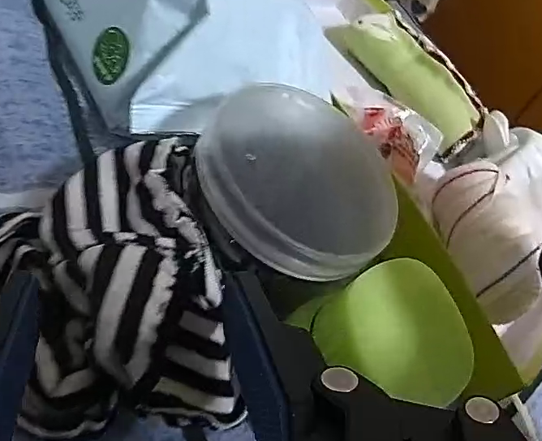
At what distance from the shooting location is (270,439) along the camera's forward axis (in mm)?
84

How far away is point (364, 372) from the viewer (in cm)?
12.6

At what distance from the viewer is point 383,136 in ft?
0.80

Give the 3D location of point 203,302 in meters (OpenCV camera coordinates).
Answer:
(-0.017, 0.021, 0.128)

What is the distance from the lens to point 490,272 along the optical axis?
0.732 feet

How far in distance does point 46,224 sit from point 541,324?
0.879 ft

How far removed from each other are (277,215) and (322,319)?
0.104 feet

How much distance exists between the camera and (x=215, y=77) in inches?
6.95

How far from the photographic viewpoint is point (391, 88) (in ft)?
1.03

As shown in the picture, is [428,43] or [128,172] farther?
[428,43]

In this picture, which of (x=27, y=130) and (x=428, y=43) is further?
(x=428, y=43)

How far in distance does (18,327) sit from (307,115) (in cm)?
11.8

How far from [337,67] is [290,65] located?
0.13 m

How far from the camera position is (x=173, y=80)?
17.0cm

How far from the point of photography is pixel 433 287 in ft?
0.50

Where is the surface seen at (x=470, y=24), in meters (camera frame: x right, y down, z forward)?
(0.471, -0.404, 0.997)

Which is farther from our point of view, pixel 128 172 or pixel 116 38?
pixel 116 38
